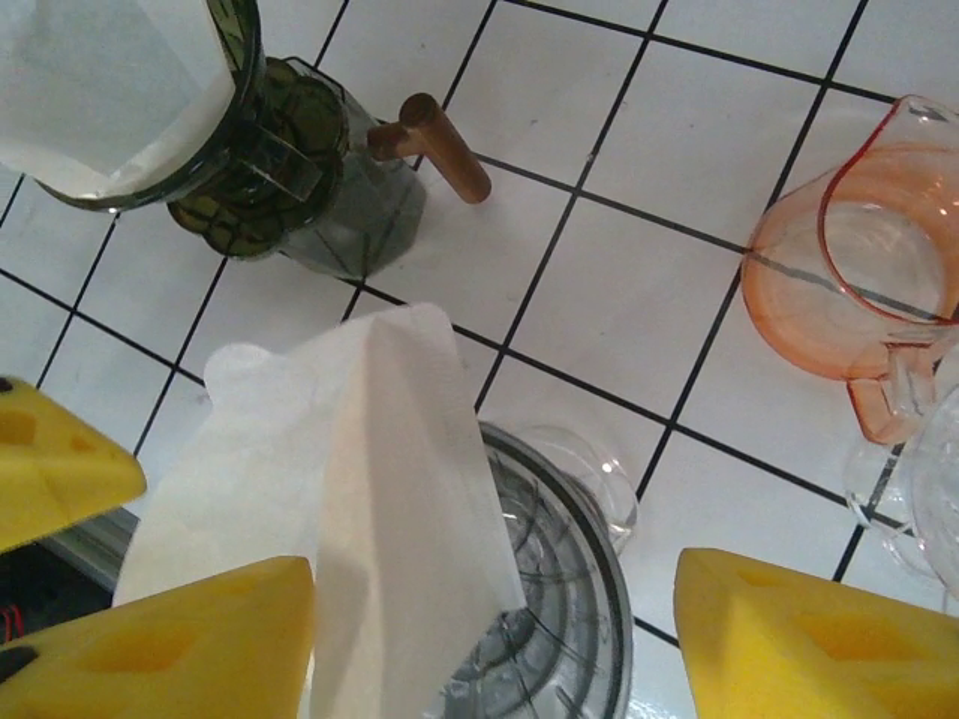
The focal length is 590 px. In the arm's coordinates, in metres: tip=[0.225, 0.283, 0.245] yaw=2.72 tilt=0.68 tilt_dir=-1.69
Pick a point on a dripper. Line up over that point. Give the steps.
Dripper: pixel (600, 631)
Going straight down, the gripper lands at: (550, 537)
Error right in the picture ≈ 0.012 m
Error up in the picture ≈ -0.020 m
Picture right, in the arm's axes = (cos(yaw), sin(yaw)) = (cos(2.72), sin(2.72)) = (-0.912, 0.409)
Picture up, in the arm's axes = (-sin(yaw), cos(yaw)) = (-0.409, -0.912)
Move = error right · picture right + error up · picture up = 0.012 · (-0.912, 0.409) + (-0.020) · (-0.409, -0.912) = (-0.003, 0.023) m
Goal = tip + move = (0.225, 0.283) + (-0.003, 0.023) = (0.222, 0.306) m
Distance to move = √((-0.003)² + 0.023²) = 0.023 m
Already lined up (within 0.02 m)? 0.023 ≥ 0.02, so no
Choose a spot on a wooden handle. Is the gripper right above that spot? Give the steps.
Wooden handle: pixel (436, 147)
Going straight down, the gripper lands at: (550, 537)
Error right in the picture ≈ -0.058 m
Error up in the picture ≈ 0.169 m
Picture right, in the arm's axes = (cos(yaw), sin(yaw)) = (cos(2.72), sin(2.72)) = (-0.912, 0.409)
Picture up, in the arm's axes = (-sin(yaw), cos(yaw)) = (-0.409, -0.912)
Move = error right · picture right + error up · picture up = -0.058 · (-0.912, 0.409) + 0.169 · (-0.409, -0.912) = (-0.016, -0.178) m
Goal = tip + move = (0.225, 0.283) + (-0.016, -0.178) = (0.209, 0.105) m
Distance to move = √((-0.016)² + (-0.178)²) = 0.179 m
Lined up (within 0.02 m)? 0.179 ≥ 0.02, so no
